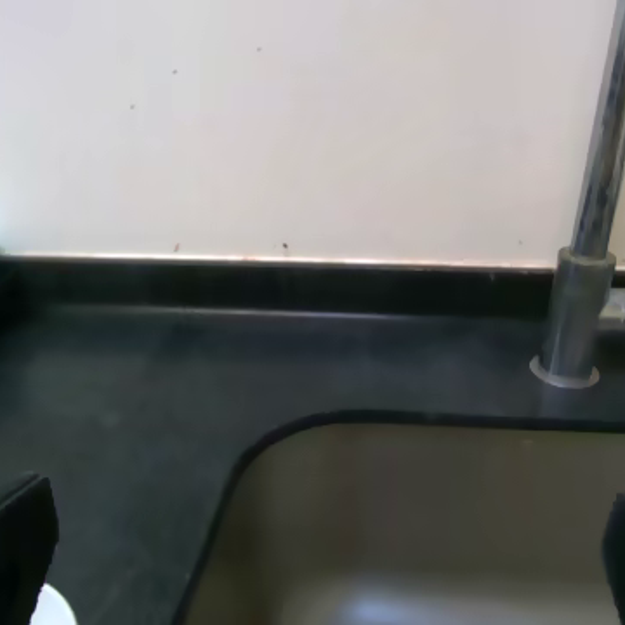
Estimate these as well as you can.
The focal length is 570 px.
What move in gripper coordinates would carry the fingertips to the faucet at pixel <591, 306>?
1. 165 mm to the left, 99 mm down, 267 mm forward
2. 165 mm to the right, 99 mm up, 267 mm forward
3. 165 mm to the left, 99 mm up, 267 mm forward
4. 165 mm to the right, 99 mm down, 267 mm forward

4

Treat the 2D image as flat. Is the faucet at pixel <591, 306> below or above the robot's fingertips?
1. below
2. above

2

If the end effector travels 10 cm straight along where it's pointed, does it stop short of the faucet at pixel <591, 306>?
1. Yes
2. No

1

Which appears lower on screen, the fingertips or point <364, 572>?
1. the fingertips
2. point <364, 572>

2

